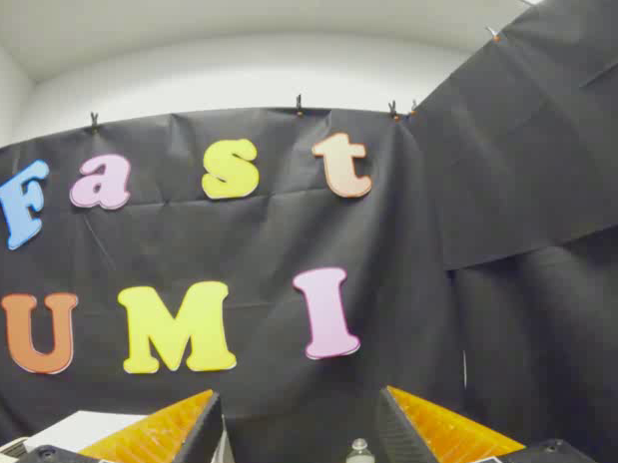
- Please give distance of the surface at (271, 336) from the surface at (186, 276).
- I get 316 millimetres.
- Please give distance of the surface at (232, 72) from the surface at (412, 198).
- I get 1246 millimetres.
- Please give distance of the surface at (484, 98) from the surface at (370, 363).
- I get 992 millimetres.
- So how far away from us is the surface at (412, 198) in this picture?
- Somewhere near 1054 millimetres.
